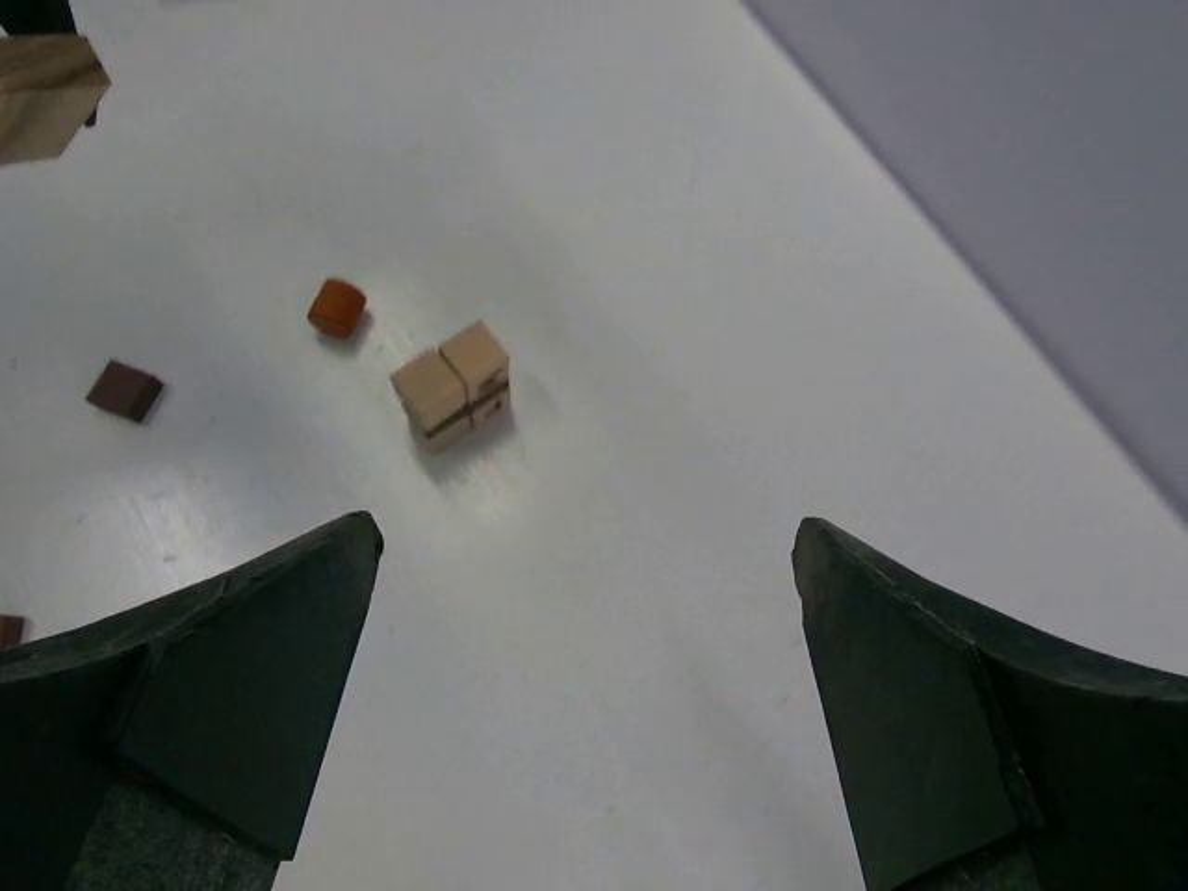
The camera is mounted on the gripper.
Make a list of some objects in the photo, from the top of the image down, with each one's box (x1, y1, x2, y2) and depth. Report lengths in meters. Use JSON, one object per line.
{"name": "light wooden block", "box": [0, 35, 110, 165], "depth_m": 0.207}
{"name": "dark brown block", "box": [308, 278, 366, 340], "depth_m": 0.463}
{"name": "light wooden block", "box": [440, 321, 509, 403], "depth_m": 0.413}
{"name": "light wooden block", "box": [392, 351, 470, 438], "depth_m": 0.403}
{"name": "dark brown block", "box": [87, 360, 163, 423], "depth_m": 0.443}
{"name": "light wooden block", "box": [470, 382, 510, 429], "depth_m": 0.462}
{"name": "light wooden block", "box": [414, 412, 473, 453], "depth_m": 0.454}

